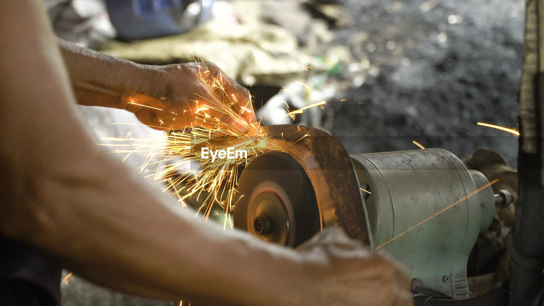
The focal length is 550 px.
(1) Depth of the green painted motor casing from the viewer? Use a full sentence.
Solution: From the lens, the green painted motor casing is about 63.6 cm away.
(2) From this vantage point, how far off is the spot at [28, 181]? Use a full sentence.
Solution: The spot at [28, 181] is at a depth of 36.6 cm.
(3) Looking at this photo, what's the depth of the bench grinder? Use a full sentence.
Solution: From the viewpoint of this photo, the bench grinder is 61.6 cm away.
(4) Distance, the spot at [205, 186] to the bench grinder near [368, 201]? Use a full sentence.
Solution: A straight line from the spot at [205, 186] to the bench grinder near [368, 201] would be 28.9 cm long.
(5) Which of the two, the spot at [185, 119] or the spot at [5, 20], is further from the camera? Use a full sentence.
Solution: Of the spot at [185, 119] and the spot at [5, 20], the more distant from the viewpoint is the spot at [185, 119].
(6) More than 140 cm between the camera and the spot at [205, 186]?
Solution: no
